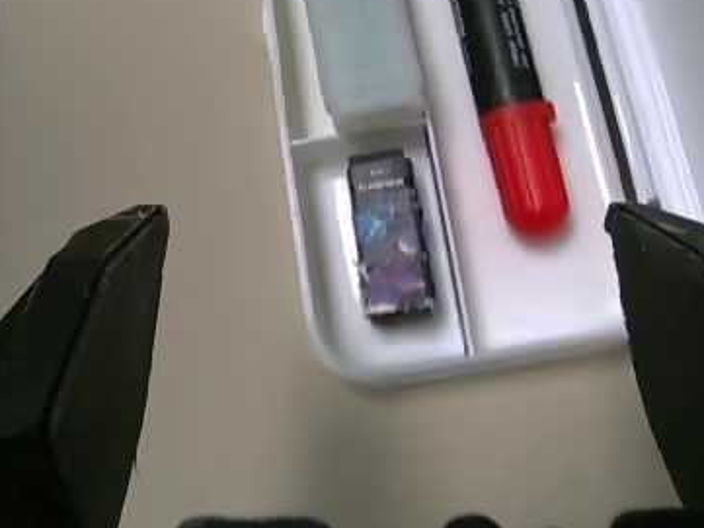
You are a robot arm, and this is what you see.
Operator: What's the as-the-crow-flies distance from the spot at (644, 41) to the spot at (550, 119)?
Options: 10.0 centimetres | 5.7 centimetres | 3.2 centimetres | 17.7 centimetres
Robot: 3.2 centimetres
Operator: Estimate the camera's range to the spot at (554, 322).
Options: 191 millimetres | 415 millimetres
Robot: 191 millimetres
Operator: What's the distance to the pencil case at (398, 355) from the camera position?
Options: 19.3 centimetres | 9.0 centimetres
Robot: 19.3 centimetres
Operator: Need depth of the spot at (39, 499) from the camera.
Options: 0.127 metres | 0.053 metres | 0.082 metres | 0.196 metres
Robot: 0.082 metres
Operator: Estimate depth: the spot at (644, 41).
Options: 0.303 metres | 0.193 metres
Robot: 0.193 metres
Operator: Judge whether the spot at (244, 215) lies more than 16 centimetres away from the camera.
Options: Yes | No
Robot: Yes
